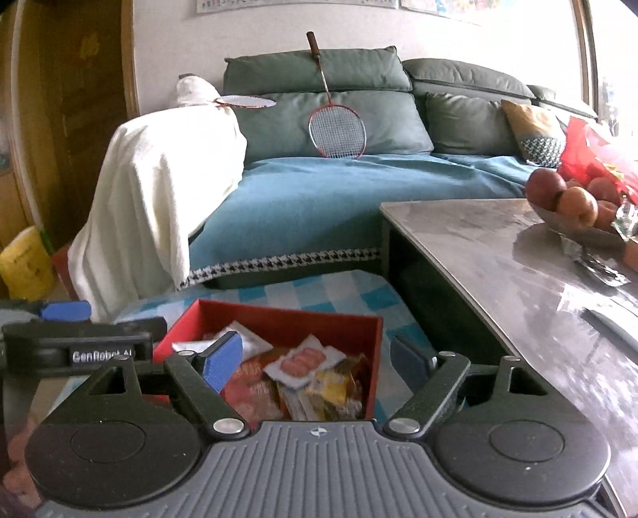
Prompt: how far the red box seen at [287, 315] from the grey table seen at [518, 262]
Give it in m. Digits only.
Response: 0.304

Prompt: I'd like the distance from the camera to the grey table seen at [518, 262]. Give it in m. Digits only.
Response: 0.303

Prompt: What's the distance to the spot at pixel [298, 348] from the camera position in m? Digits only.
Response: 0.373

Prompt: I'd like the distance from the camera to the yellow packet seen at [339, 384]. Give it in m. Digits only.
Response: 0.299

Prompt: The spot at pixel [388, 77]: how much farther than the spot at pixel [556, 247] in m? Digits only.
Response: 0.692

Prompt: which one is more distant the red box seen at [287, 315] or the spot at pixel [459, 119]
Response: spot at pixel [459, 119]

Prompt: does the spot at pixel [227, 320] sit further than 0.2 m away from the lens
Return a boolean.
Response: True

